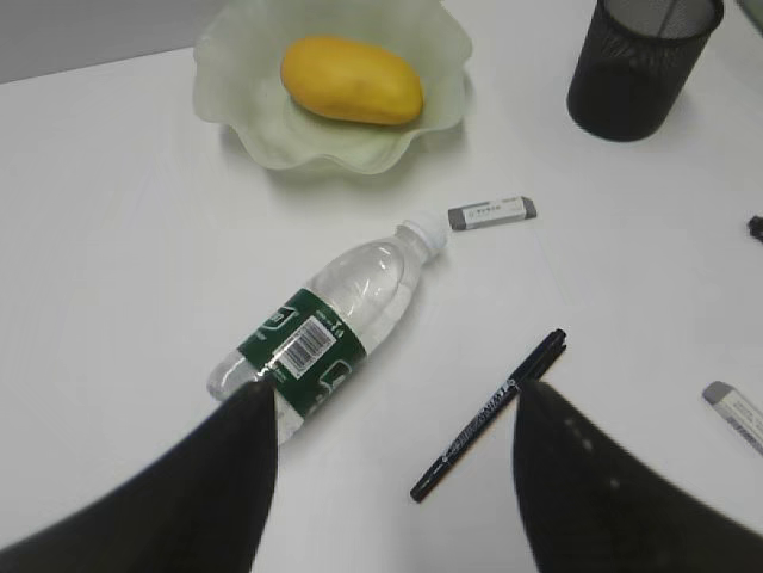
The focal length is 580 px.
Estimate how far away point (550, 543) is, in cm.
9.9
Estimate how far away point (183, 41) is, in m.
0.52
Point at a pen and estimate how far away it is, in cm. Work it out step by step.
Pixel: (552, 346)
Edges: (411, 496), (564, 334)
Span in pixels = sqrt((564 - 411)**2 + (496 - 334)**2) = 223 px
Actual span ~ 13.6 cm
Depth = focal length * actual span / span in pixels = 580 * 13.6 / 223 = 35.4 cm
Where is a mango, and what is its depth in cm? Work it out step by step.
Pixel: (342, 78)
Edges: (282, 70), (421, 90)
Span in pixels = sqrt((421 - 282)**2 + (90 - 70)**2) = 140 px
Actual span ~ 10.9 cm
Depth = focal length * actual span / span in pixels = 580 * 10.9 / 140 = 45.2 cm
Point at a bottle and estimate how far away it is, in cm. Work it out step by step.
Pixel: (311, 345)
Edges: (305, 285), (372, 351)
Span in pixels = sqrt((372 - 305)**2 + (351 - 285)**2) = 94 px
Actual span ~ 5.6 cm
Depth = focal length * actual span / span in pixels = 580 * 5.6 / 94 = 34.6 cm
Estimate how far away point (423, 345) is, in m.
0.38
